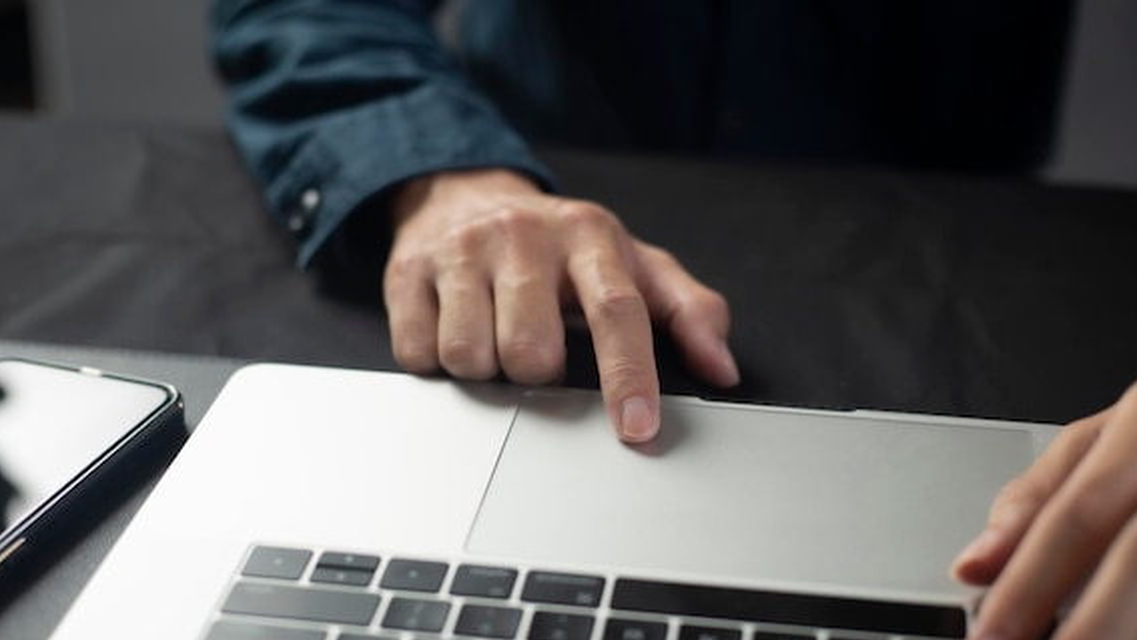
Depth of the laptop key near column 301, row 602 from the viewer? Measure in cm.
53.0 centimeters
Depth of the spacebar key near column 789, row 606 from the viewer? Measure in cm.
52.7 centimeters
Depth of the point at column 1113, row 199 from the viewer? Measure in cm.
77.5 centimeters
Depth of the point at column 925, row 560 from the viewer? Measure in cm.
54.6 centimeters
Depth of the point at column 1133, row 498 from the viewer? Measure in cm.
53.3 centimeters
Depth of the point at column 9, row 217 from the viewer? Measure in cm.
75.3 centimeters
